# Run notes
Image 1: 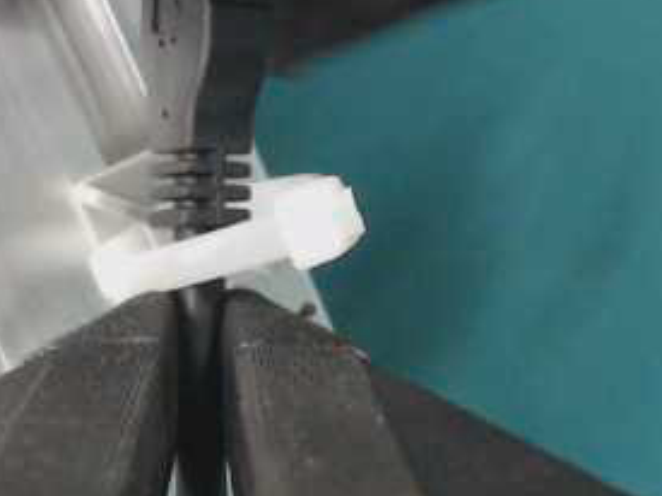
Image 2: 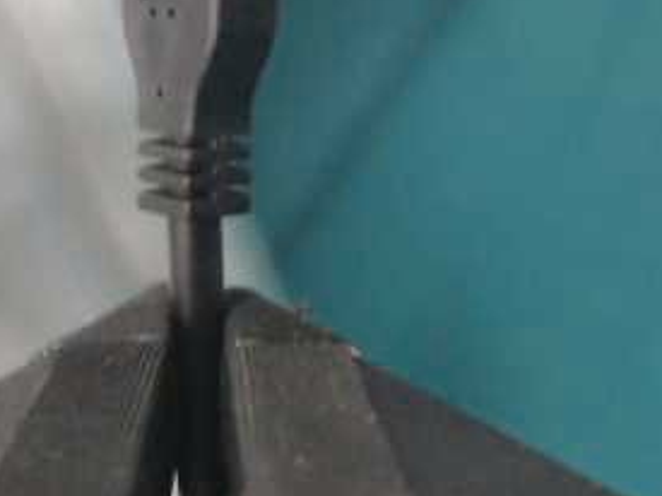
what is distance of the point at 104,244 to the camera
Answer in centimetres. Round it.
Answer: 18
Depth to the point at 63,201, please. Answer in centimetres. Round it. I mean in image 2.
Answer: 18
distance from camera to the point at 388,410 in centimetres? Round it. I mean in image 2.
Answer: 12
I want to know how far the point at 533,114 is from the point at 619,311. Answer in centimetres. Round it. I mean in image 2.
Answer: 4
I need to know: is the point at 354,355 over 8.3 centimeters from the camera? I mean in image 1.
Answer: yes
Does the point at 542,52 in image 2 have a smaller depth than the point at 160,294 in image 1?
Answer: no
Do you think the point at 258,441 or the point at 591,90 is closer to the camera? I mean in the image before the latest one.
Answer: point at 258,441
